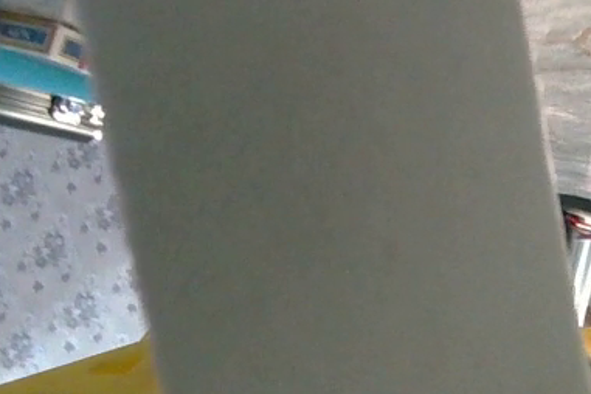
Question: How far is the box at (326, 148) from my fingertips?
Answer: Roughly 0.051 meters.

